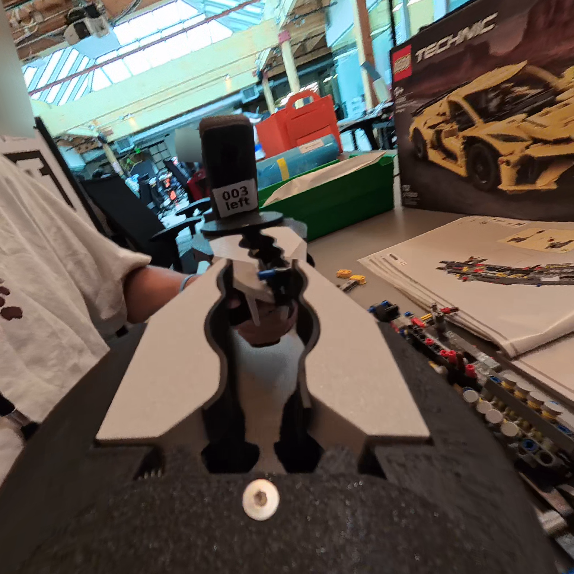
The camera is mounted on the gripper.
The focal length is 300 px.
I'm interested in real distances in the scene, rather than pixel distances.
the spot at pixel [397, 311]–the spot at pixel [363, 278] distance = 102 millimeters
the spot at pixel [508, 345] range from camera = 244 millimeters
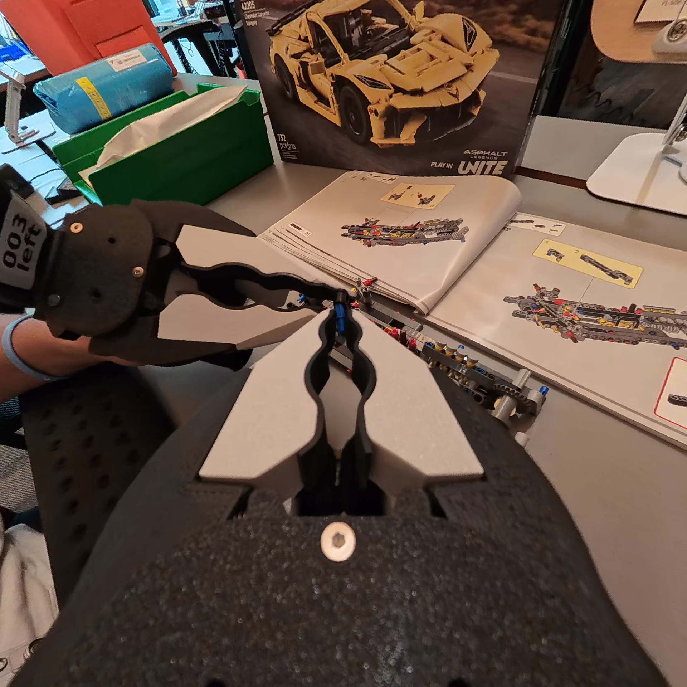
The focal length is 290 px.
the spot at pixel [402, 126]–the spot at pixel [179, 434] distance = 446 millimeters
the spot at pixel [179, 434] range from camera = 73 millimeters
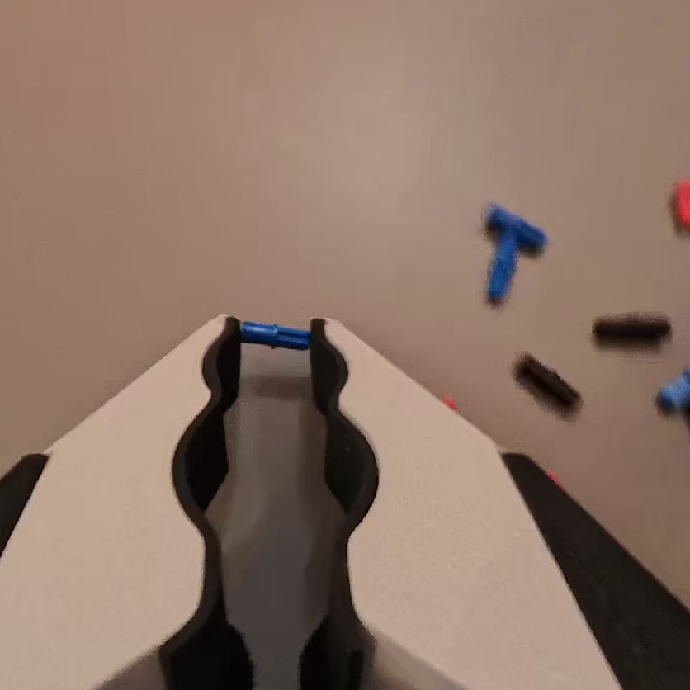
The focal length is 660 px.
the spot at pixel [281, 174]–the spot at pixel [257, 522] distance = 90 millimeters
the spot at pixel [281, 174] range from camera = 178 millimeters
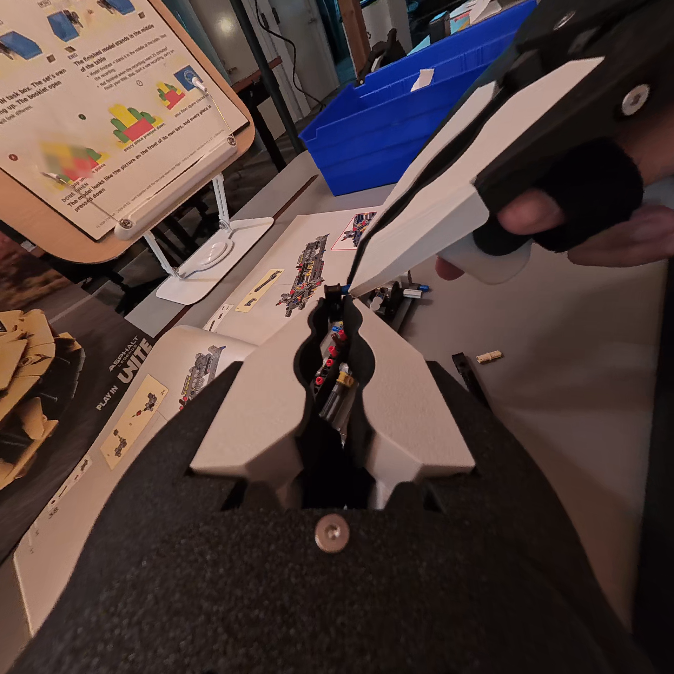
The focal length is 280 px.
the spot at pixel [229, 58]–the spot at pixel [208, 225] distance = 2878 millimeters
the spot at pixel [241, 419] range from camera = 76 millimeters
